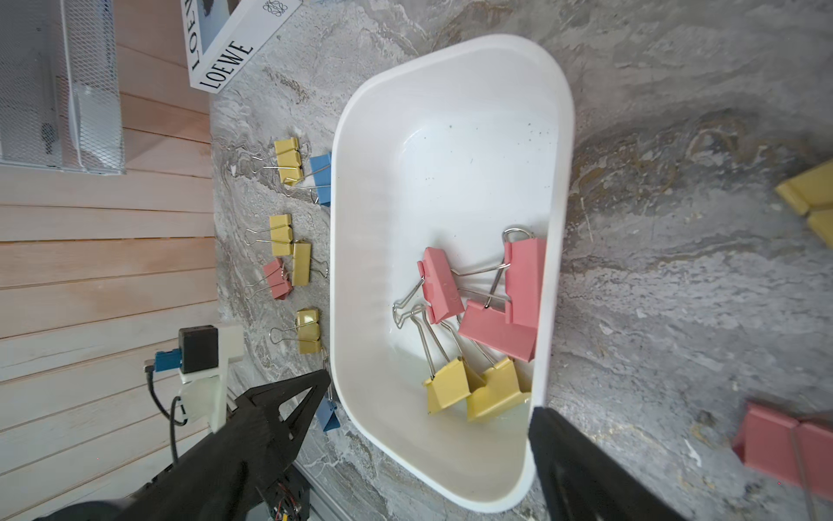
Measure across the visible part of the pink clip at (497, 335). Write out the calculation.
True size ≈ 2.0 cm
Endpoints: (493, 347), (505, 318)
Size in pixels = √((505 − 493)² + (347 − 318)²) = 31 px
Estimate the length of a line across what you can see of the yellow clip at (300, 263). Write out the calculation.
True size ≈ 5.1 cm
Endpoints: (300, 285), (302, 242)
Size in pixels = √((302 − 300)² + (285 − 242)²) = 43 px
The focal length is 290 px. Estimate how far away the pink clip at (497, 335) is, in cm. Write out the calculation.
Distance = focal length × true size ÷ size in pixels = 290 × 2.0 ÷ 31 = 18.7 cm
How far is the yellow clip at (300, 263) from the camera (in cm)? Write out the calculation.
Distance = focal length × true size ÷ size in pixels = 290 × 5.1 ÷ 43 = 34.4 cm
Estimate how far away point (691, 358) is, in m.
0.153
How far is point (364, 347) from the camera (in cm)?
25.5
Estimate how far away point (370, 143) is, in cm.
22.7
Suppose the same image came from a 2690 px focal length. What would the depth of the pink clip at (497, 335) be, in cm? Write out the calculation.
Distance = focal length × true size ÷ size in pixels = 2690 × 2.0 ÷ 31 = 173.5 cm
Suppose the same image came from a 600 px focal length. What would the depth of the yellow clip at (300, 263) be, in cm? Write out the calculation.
Distance = focal length × true size ÷ size in pixels = 600 × 5.1 ÷ 43 = 71.2 cm
